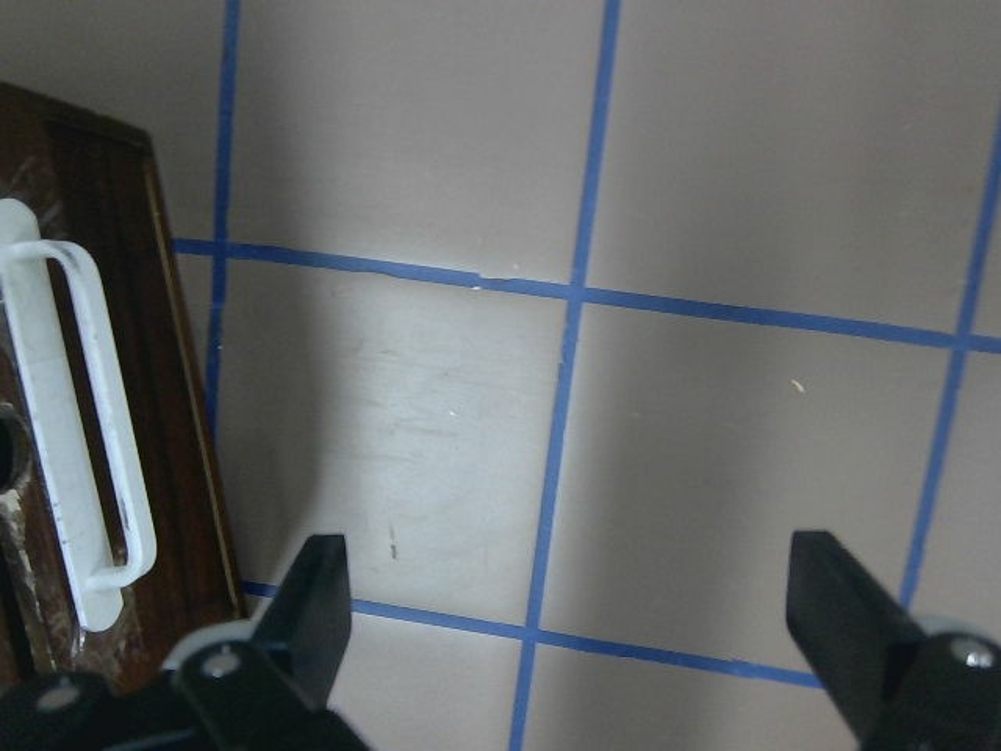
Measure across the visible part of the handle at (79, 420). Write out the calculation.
Actual size ~ 17.6 cm
Opposite edges: (41, 241), (120, 610)
Size in pixels = sqrt((120 - 41)**2 + (610 - 241)**2) = 377 px
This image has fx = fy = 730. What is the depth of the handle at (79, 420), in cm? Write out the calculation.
Distance from the camera = focal length * actual size / size in pixels = 730 * 17.6 / 377 = 34.1 cm
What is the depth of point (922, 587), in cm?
46.8
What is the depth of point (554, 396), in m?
0.470
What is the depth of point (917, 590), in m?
0.469
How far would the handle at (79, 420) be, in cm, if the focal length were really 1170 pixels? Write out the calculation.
Distance from the camera = focal length * actual size / size in pixels = 1170 * 17.6 / 377 = 54.6 cm
